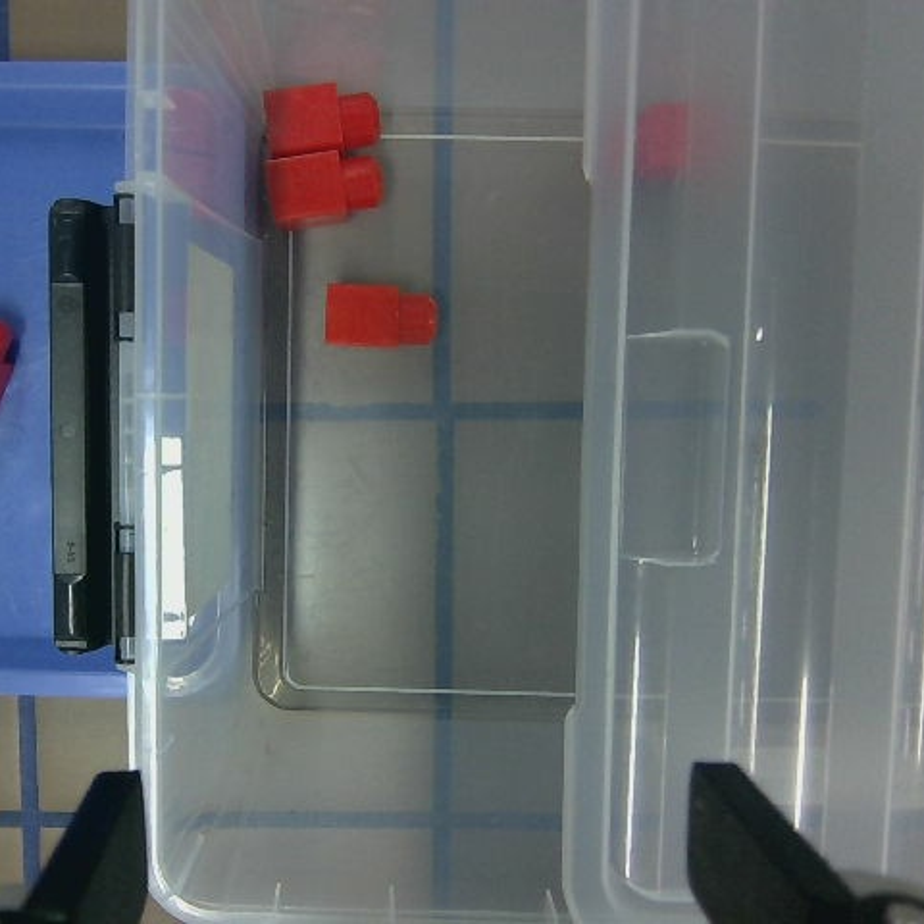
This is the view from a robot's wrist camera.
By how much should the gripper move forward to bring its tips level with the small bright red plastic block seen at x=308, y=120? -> 12.0 in more.
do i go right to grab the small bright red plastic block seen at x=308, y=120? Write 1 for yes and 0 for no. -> 0
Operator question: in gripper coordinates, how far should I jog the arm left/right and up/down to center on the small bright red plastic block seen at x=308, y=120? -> It's 1.2 in to the left and 7.7 in up.
